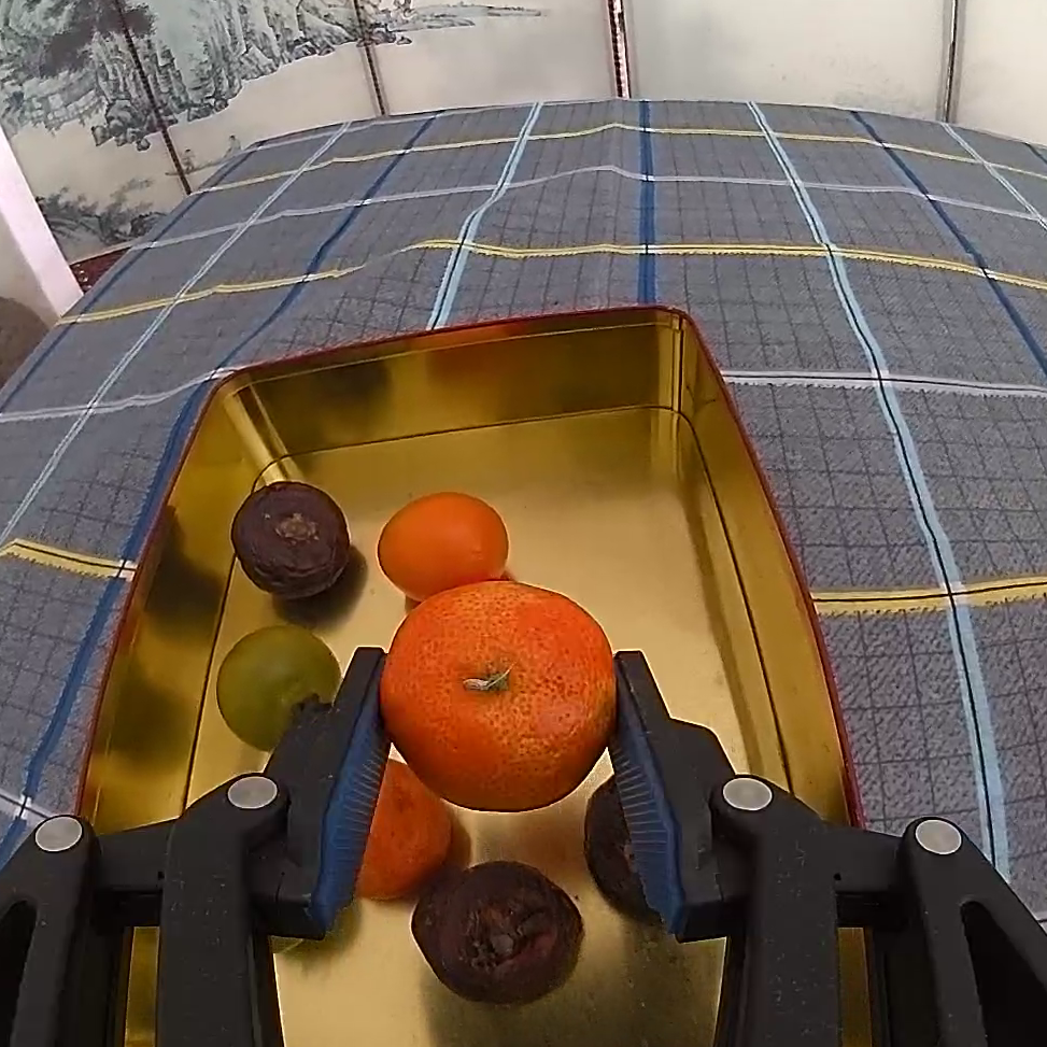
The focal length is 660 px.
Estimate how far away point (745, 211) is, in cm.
35.8
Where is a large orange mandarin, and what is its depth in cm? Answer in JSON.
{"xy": [500, 685], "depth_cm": 9.4}
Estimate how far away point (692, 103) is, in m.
0.52
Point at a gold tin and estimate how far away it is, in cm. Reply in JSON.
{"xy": [596, 428], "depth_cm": 24.6}
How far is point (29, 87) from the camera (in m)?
1.02
